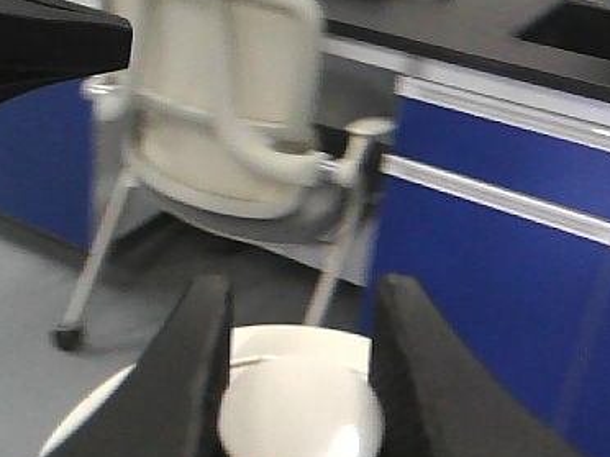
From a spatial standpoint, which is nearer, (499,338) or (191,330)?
(191,330)

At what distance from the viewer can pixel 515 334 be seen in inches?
55.20

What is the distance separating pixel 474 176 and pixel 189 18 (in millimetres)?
518

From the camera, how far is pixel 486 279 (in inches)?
54.40

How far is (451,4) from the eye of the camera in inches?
57.91

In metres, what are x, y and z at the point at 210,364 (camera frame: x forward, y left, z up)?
(0.096, 0.011, -0.016)

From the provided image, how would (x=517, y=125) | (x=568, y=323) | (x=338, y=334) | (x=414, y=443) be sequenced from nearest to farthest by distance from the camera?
(x=414, y=443)
(x=338, y=334)
(x=517, y=125)
(x=568, y=323)

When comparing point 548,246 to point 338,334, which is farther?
point 548,246

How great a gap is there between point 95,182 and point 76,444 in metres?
1.75

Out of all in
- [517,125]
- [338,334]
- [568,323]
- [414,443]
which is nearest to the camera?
[414,443]

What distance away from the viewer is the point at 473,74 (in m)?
1.24

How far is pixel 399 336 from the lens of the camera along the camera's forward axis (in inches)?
3.97

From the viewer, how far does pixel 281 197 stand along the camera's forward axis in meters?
1.36

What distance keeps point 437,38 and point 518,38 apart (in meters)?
0.17

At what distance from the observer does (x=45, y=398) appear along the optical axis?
153.9 cm

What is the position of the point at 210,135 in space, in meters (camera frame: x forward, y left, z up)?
(1.330, 0.157, 0.154)

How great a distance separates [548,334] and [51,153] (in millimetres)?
1111

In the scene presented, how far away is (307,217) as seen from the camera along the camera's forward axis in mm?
1409

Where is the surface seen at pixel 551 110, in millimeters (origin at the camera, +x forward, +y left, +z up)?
(1200, -367, 176)

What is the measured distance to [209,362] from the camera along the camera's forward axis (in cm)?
9.6

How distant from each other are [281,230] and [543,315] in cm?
45.7

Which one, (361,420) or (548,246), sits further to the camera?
(548,246)

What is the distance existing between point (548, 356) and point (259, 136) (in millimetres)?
606
